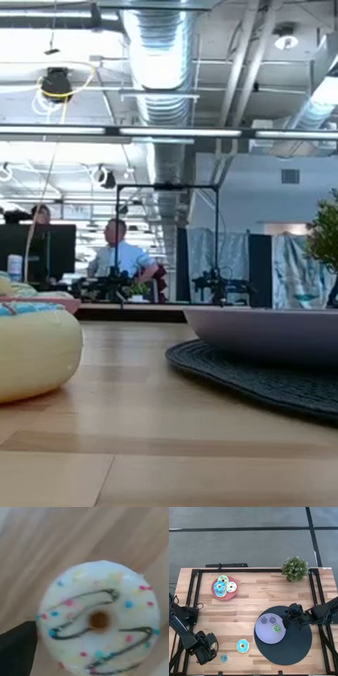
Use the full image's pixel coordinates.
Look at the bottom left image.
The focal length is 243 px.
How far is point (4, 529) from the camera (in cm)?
10.4
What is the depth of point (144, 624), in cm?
9.9
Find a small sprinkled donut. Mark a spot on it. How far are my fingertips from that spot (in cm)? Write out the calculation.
Where the fingertips would meet: at (114, 633), depth ≈ 11.0 cm
Small sprinkled donut: at (99, 618), depth ≈ 9.8 cm
Ahead = object depth − fingertip depth = 9.8 − 11.0 = -1.2 cm
Right of the fingertips ≈ -0.7 cm
Down from the fingertips ≈ -0.8 cm
Straight-line distance = √(ahead² + right² + down²) = √((-1.2)² + (-0.7)² + (-0.8)²) = 1.6 cm
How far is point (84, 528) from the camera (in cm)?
10.5
